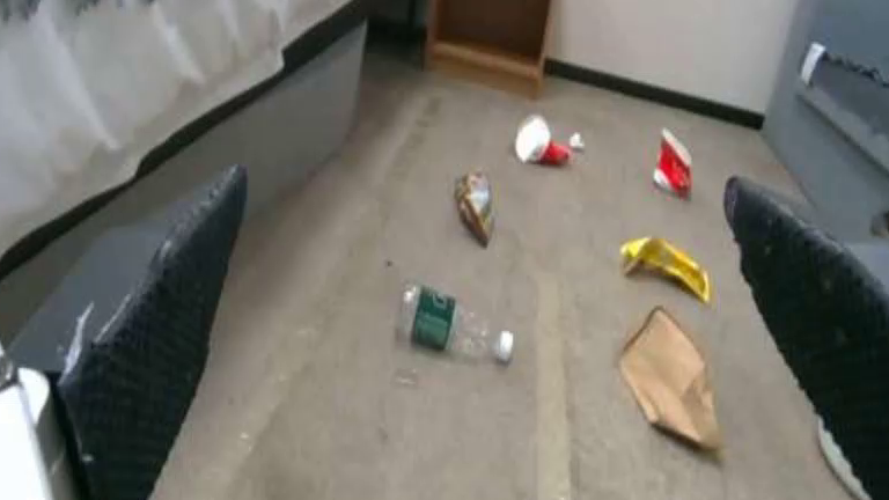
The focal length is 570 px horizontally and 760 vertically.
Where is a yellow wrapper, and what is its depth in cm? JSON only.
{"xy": [653, 252], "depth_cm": 105.0}
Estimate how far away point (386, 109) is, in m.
1.477
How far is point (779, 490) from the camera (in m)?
0.702
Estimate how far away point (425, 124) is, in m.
1.455
